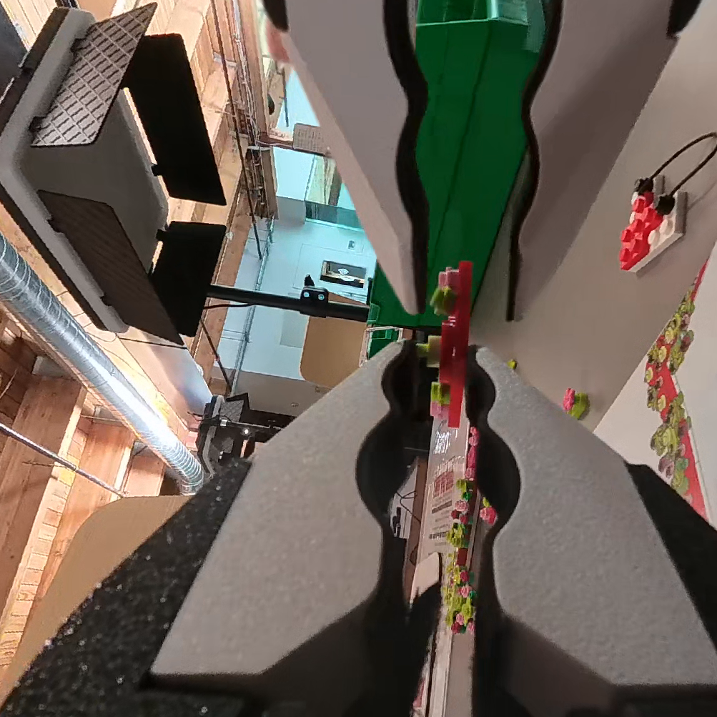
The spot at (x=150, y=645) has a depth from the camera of 6.8 cm.
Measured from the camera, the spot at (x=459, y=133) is 44.9 cm away.
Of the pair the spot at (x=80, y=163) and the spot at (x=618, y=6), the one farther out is the spot at (x=80, y=163).
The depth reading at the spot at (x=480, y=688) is 27.7 cm.
